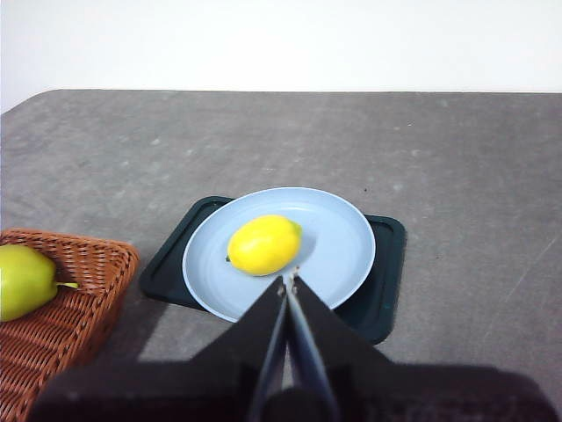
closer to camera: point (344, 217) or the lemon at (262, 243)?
the lemon at (262, 243)
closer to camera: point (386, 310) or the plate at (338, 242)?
point (386, 310)
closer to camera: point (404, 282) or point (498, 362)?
point (498, 362)
